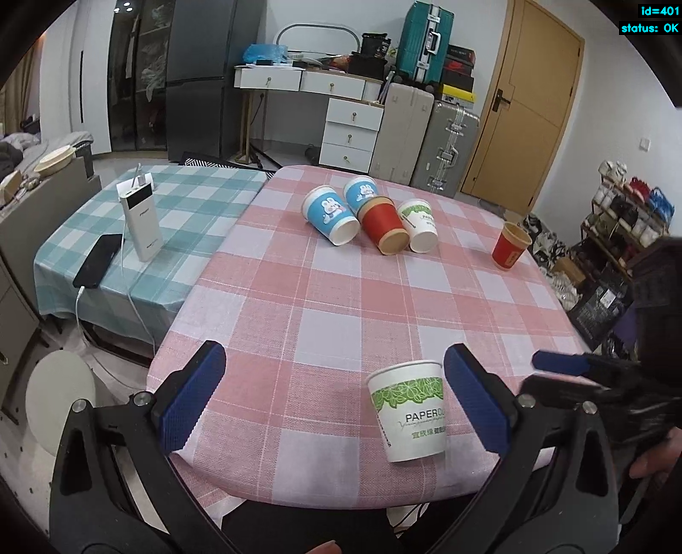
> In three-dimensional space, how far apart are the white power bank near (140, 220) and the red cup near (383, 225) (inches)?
17.9 inches.
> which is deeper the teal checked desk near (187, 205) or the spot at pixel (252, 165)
The spot at pixel (252, 165).
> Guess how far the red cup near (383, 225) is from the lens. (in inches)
16.6 inches.
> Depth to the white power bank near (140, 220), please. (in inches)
15.6 inches.
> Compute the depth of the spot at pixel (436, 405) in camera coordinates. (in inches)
7.5 inches.
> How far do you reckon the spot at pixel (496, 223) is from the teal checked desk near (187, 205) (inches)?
35.2 inches.
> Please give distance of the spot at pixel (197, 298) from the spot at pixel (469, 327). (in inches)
15.2 inches.
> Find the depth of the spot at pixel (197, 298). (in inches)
12.0 inches.
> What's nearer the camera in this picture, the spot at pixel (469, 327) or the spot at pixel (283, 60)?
The spot at pixel (469, 327).
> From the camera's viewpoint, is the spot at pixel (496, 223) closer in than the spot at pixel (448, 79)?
Yep.
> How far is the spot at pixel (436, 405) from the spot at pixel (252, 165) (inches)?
77.5 inches.
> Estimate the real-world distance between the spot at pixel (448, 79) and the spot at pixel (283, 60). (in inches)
46.3 inches.
